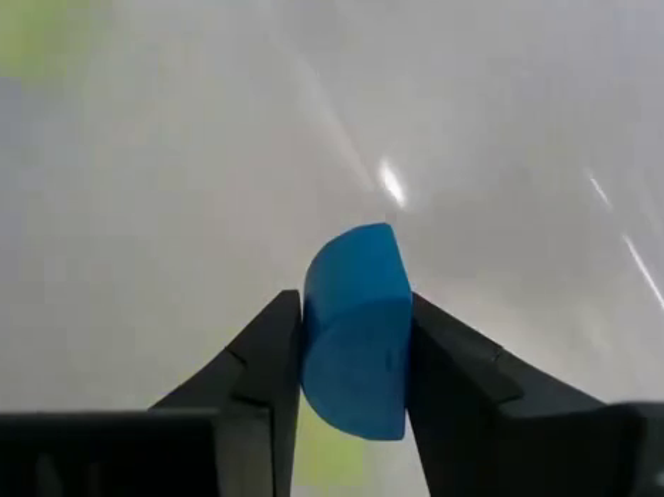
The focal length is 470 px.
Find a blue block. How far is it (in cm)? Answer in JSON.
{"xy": [356, 331], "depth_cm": 9.0}
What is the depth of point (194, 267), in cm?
22.8
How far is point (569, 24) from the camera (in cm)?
16.5
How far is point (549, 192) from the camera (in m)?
0.17
